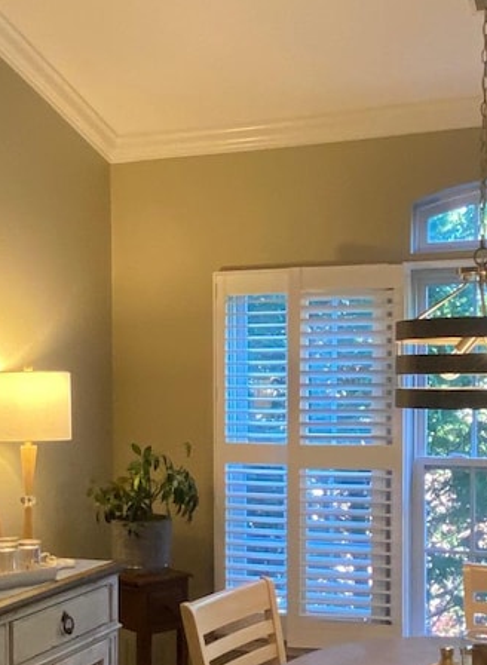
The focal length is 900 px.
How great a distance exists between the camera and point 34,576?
293cm

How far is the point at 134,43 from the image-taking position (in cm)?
359

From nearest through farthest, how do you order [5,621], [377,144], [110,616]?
[5,621]
[110,616]
[377,144]

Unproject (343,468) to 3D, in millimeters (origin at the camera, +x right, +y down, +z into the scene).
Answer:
(420, 569, 3732)

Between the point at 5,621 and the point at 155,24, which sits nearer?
the point at 5,621

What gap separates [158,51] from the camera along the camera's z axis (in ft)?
11.9

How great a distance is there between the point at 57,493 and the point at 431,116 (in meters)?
2.19

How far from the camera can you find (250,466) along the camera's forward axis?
3.92 meters

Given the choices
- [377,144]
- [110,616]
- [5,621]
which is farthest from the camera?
[377,144]

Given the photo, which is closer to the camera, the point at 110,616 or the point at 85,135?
the point at 110,616

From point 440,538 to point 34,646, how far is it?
69.7 inches

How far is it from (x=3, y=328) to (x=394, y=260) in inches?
62.6

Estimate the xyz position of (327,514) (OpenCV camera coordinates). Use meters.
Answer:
(0.35, 0.77, 3.74)

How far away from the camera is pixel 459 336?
6.21 ft

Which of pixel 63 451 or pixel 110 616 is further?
pixel 63 451

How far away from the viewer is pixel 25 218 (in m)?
3.72

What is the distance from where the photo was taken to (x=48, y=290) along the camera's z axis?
3.83m

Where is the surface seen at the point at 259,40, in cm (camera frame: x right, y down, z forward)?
(6, -107, 348)

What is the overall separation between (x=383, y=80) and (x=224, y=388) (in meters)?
1.42

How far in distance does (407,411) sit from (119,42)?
1830mm

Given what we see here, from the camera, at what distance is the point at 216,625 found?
8.29 feet

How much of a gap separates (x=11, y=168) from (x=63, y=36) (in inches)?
20.9

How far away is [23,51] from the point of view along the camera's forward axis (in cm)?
365
